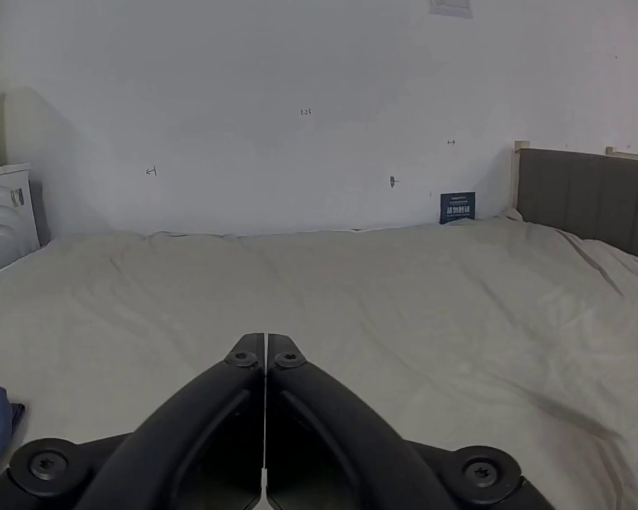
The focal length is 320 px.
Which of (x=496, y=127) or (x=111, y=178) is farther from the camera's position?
(x=496, y=127)

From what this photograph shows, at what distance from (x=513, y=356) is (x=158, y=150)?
1.292 metres

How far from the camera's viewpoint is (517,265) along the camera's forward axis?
78.5cm

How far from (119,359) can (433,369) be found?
0.503 metres

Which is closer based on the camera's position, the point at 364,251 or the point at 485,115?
the point at 364,251

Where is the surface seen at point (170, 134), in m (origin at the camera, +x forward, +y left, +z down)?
(1.081, 0.581, -0.462)

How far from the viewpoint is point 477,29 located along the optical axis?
3.427 ft

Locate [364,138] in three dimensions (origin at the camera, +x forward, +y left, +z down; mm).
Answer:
(1167, -185, -443)

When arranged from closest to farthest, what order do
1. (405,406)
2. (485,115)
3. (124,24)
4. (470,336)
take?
(405,406)
(470,336)
(124,24)
(485,115)

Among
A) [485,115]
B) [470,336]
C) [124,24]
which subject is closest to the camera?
[470,336]

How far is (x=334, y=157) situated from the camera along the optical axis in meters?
1.180

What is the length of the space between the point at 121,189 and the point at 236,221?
1.716ft

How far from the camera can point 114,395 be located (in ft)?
1.234

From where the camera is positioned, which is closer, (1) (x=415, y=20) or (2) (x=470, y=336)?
(2) (x=470, y=336)

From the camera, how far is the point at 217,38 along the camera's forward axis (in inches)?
38.11

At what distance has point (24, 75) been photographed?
2.866 feet

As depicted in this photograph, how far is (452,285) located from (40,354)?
869mm

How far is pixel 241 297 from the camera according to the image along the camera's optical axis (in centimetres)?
69.0

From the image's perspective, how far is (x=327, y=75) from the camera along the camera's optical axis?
1.069 metres

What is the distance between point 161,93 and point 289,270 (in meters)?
0.871

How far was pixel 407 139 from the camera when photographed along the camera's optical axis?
1.185 metres

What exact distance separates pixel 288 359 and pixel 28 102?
5.699 ft

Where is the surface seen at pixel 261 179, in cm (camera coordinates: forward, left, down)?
(118.0, 22.0, -28.8)
